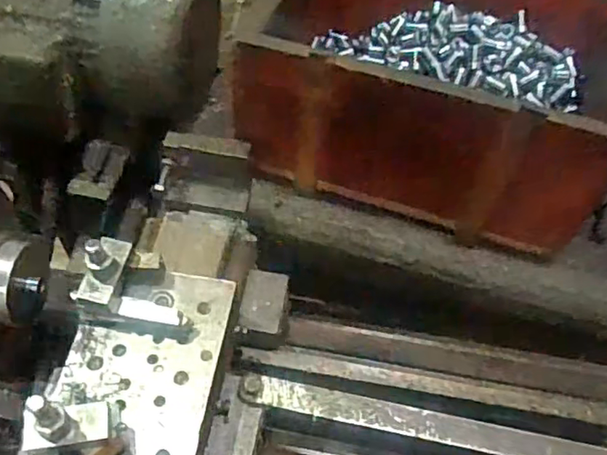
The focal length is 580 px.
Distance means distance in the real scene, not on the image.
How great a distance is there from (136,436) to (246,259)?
21.0cm

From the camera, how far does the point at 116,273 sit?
435 mm

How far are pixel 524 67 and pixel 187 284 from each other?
42.4 centimetres

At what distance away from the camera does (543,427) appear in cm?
51.5

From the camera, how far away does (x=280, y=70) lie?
1.834 ft

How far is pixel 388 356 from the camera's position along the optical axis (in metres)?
0.54

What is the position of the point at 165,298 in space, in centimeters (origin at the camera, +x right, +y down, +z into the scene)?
(-11.3, 5.9, 46.7)

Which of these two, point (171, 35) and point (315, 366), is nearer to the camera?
point (315, 366)

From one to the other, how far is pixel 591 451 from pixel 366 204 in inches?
12.42

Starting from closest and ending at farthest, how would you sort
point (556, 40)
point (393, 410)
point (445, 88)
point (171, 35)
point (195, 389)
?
point (195, 389), point (393, 410), point (445, 88), point (171, 35), point (556, 40)

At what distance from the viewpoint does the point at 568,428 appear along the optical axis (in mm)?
518

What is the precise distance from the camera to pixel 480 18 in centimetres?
67.6

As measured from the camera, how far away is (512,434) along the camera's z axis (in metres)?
0.47

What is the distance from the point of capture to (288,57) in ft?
1.80

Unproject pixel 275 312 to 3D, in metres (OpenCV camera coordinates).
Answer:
(-0.026, 0.079, 0.525)

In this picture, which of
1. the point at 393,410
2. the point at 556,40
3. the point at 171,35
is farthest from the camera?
the point at 556,40

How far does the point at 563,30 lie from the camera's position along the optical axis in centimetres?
68.5

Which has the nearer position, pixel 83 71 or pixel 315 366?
pixel 315 366

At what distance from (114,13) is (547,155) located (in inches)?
17.23

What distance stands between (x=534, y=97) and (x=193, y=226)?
1.235 ft

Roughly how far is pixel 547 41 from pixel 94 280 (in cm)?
55.3

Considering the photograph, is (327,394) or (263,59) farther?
(263,59)

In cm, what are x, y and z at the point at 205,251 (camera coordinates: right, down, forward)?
(-9.2, 2.5, 53.9)
